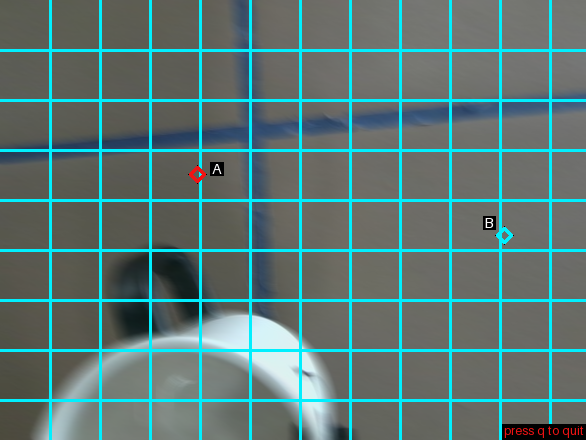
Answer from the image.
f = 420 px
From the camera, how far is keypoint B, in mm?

approx. 241 millimeters

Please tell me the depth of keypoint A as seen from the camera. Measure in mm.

approx. 259 millimeters

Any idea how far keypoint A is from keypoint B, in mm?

approx. 183 millimeters

